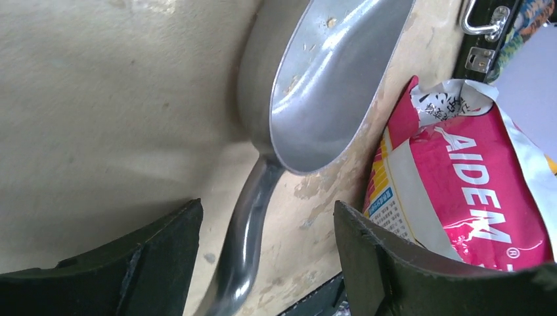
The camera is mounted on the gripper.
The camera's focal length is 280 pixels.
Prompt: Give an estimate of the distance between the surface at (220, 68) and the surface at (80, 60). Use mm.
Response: 52 mm

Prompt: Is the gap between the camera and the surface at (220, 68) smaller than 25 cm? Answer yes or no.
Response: Yes

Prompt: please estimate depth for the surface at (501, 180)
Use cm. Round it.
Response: 22 cm

